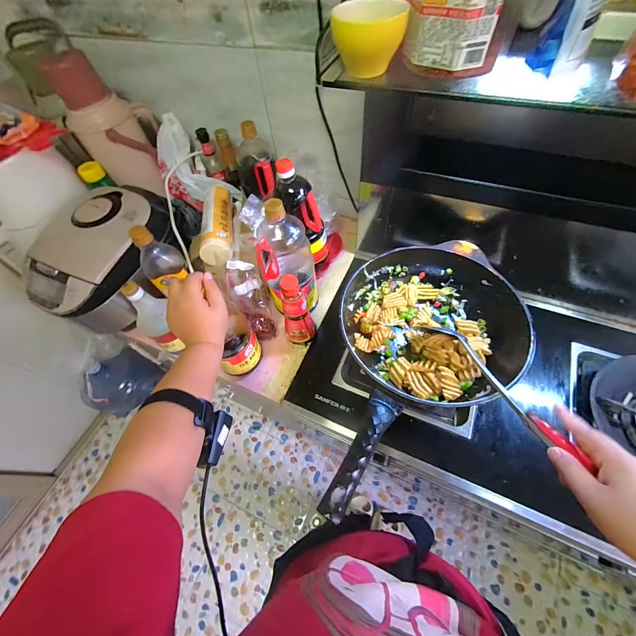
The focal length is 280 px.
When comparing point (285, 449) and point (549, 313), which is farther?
point (285, 449)

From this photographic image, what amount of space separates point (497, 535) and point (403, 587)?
3.718 ft

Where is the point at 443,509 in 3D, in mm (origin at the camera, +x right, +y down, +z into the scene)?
(494, 755, 1099)

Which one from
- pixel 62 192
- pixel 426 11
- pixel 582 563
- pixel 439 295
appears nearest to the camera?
pixel 426 11

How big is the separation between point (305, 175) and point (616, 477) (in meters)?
0.73

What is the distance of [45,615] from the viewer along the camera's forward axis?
17.1 centimetres

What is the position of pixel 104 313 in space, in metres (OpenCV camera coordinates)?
(-0.480, -0.011, 0.628)

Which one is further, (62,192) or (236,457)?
(236,457)

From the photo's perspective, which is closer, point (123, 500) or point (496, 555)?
point (123, 500)

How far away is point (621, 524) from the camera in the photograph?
0.24m

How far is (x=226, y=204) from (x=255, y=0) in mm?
358

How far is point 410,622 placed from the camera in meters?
0.22

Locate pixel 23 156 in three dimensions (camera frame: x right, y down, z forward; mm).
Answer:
(-641, -352, 608)

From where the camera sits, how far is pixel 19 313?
44.68 inches

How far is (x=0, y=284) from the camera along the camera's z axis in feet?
3.34

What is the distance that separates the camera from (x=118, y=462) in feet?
0.87

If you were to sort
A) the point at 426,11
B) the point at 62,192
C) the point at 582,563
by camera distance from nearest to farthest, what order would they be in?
1. the point at 426,11
2. the point at 62,192
3. the point at 582,563

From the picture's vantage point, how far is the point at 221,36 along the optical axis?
1.828 ft

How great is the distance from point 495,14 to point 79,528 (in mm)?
539

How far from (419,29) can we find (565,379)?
2.134 ft

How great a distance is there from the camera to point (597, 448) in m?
0.28

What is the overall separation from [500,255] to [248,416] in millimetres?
1197

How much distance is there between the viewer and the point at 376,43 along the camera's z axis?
0.29 metres
